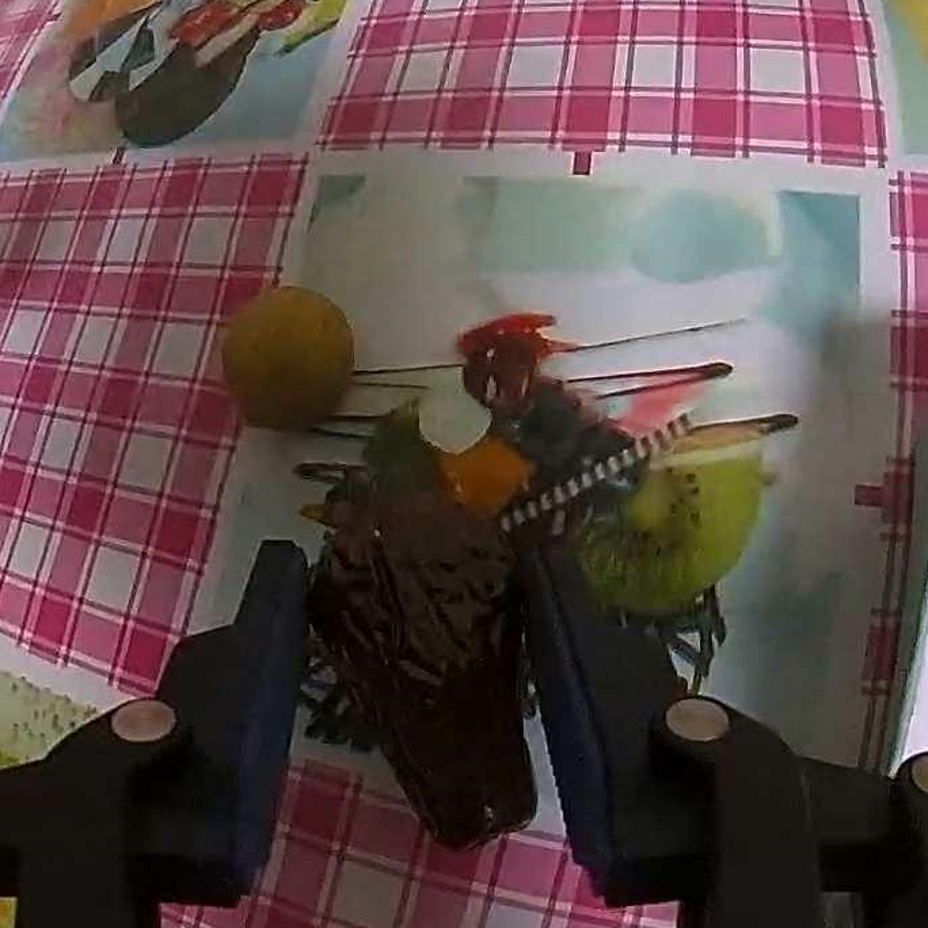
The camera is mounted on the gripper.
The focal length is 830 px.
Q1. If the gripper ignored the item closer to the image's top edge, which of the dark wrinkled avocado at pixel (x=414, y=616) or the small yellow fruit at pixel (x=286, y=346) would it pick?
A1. The dark wrinkled avocado

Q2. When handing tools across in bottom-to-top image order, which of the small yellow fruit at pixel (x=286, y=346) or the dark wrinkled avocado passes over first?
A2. The dark wrinkled avocado

